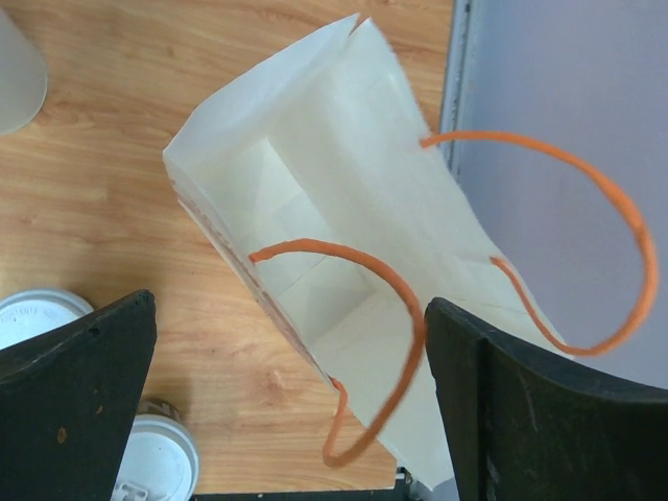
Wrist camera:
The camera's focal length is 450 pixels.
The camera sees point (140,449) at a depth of 0.338 m.
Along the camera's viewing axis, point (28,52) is 0.350 m out.
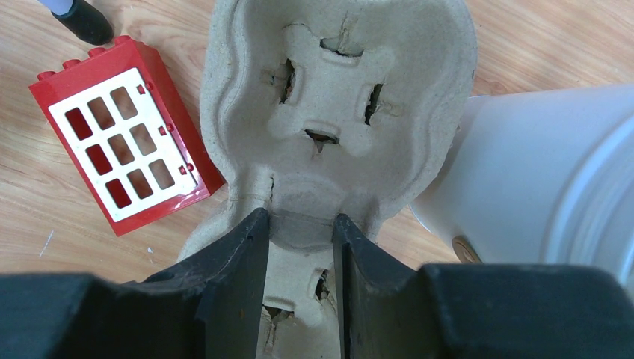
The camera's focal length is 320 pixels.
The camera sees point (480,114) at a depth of 0.164 m.
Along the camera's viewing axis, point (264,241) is 0.136 m out.
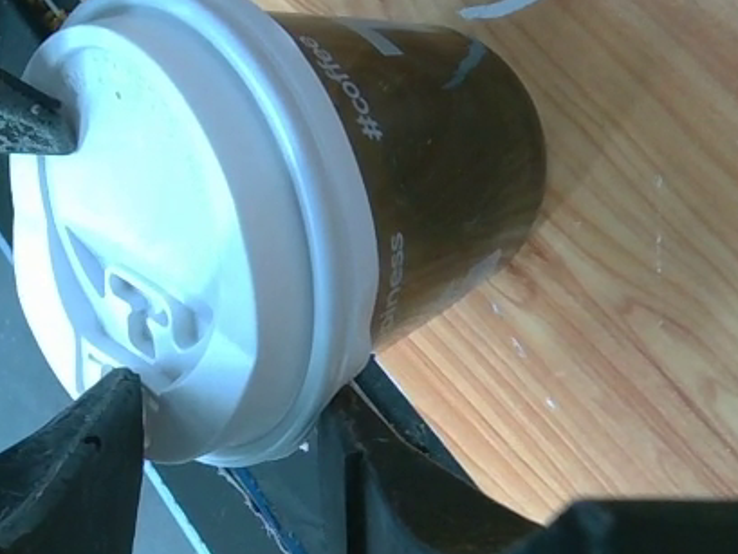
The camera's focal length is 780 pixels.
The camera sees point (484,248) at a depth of 0.174 m.
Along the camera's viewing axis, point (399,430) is 0.246 m out.
